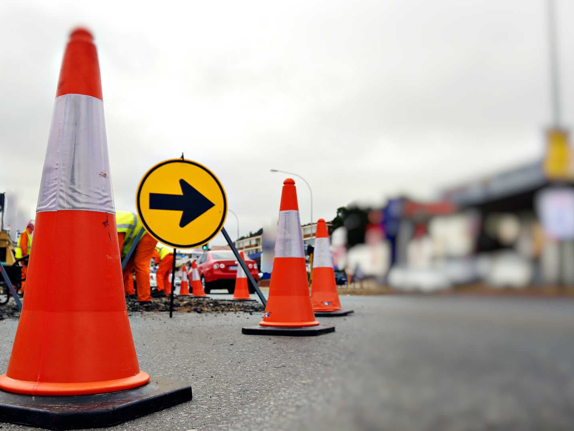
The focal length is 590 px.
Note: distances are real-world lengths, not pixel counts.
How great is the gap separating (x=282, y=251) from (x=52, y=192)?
3981mm

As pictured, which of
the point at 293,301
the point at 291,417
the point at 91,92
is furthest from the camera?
the point at 293,301

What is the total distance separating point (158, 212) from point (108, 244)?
306 cm

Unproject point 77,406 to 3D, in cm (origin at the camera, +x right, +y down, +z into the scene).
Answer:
(-95, 87, 266)

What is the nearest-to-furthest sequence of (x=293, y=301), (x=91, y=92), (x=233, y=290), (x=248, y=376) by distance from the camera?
(x=91, y=92), (x=248, y=376), (x=293, y=301), (x=233, y=290)

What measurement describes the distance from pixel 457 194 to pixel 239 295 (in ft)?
47.8

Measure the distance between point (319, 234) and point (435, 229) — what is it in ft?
29.8

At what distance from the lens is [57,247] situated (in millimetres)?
3102

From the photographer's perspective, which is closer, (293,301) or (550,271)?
(550,271)

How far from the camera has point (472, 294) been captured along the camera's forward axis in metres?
0.96

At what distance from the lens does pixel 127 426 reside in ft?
8.79

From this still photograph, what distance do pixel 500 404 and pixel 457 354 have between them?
0.39 feet

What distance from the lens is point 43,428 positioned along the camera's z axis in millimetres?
2560

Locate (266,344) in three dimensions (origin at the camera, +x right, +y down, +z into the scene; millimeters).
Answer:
(-195, 1220, 5595)

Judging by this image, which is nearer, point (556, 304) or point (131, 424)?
point (556, 304)

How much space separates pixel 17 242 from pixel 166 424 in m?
15.4

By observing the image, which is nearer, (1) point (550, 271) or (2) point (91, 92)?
(1) point (550, 271)

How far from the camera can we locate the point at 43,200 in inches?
126

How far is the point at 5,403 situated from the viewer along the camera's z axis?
8.83 feet

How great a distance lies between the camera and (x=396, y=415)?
1199 mm

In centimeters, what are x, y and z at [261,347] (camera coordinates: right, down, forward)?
(-23, 120, 539)

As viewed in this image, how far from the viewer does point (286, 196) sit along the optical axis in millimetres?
7096

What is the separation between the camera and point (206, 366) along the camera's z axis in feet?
14.4
